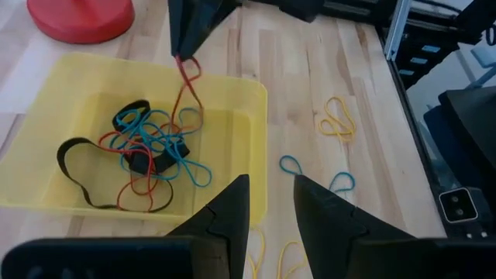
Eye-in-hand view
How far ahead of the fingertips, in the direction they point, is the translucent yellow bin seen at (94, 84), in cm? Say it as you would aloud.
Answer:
twenty-five centimetres
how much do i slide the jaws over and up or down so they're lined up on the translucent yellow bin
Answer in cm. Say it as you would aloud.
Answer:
left: twenty-two centimetres, up: one centimetre
